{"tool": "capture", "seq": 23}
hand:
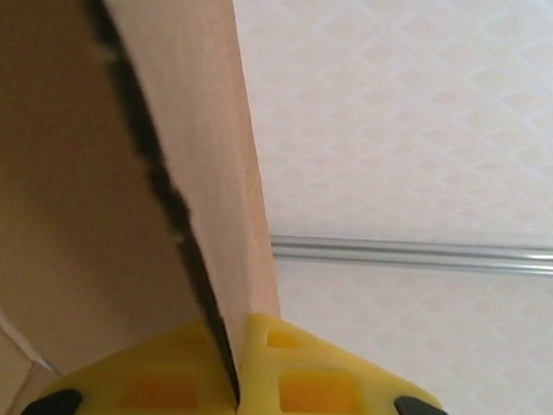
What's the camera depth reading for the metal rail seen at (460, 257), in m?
approx. 0.82 metres

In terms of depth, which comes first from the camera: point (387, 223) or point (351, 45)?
point (351, 45)

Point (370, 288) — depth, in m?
approx. 0.84 metres

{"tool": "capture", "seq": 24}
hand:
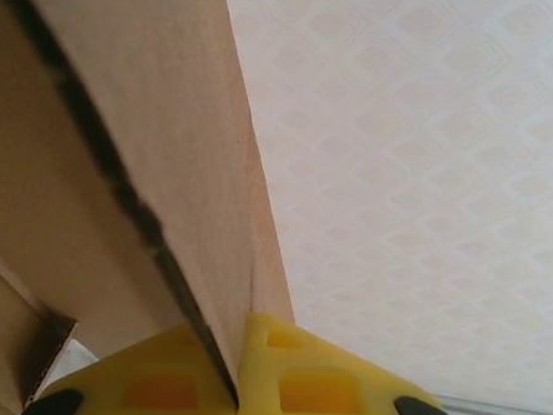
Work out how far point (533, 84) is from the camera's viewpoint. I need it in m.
approx. 0.39 metres

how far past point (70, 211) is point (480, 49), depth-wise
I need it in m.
approx. 0.19 metres

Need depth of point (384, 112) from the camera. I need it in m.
approx. 0.44 metres

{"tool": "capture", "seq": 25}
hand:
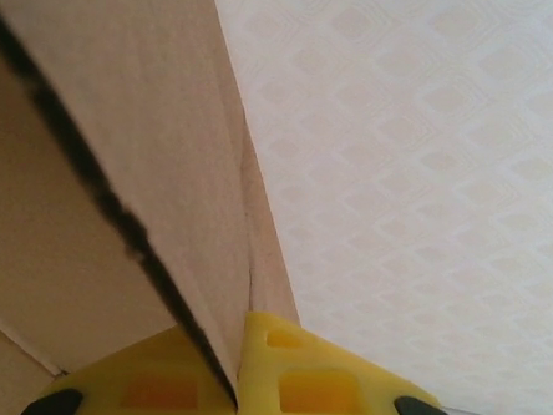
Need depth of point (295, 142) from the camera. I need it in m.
approx. 0.47 metres

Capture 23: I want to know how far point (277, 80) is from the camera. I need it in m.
approx. 0.53 metres

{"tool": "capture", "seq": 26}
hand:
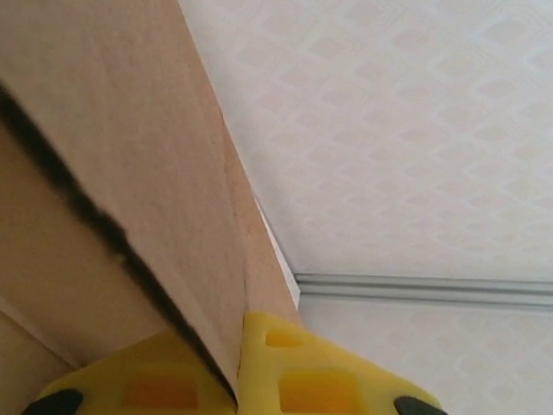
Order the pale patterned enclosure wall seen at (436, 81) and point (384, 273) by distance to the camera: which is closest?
the pale patterned enclosure wall seen at (436, 81)

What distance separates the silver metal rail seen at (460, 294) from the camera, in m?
approx. 0.80 metres

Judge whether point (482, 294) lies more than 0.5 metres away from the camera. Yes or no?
yes

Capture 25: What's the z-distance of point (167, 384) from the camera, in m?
approx. 0.07 metres

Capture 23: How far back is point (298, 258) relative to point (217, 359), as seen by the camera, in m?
approx. 0.80 metres

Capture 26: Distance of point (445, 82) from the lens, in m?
approx. 0.45 metres

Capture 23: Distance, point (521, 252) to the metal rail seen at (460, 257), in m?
approx. 0.09 metres

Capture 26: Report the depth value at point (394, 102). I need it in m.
approx. 0.48 metres

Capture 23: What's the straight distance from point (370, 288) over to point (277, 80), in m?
approx. 0.44 metres

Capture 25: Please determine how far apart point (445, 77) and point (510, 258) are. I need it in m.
approx. 0.21 metres

